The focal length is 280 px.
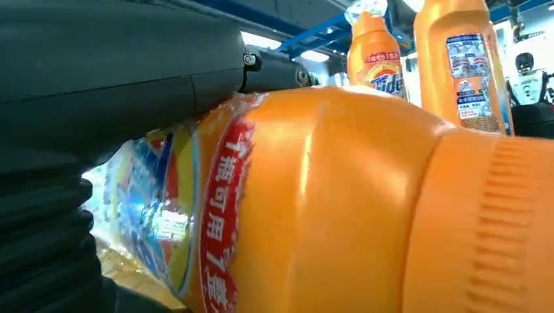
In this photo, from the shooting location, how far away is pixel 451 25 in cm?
33.3

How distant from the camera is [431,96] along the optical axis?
34.8cm

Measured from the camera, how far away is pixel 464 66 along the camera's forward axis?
0.329 metres

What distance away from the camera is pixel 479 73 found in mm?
327

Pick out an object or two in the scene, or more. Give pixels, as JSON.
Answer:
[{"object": "bottle", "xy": [339, 208]}]

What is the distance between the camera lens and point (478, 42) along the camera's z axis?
0.330 metres

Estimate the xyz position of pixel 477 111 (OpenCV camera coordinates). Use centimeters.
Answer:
(22.8, -5.4, 32.2)

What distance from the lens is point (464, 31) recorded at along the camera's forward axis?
1.085 ft

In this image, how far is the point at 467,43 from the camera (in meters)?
0.330

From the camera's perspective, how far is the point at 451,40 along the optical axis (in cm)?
33.1
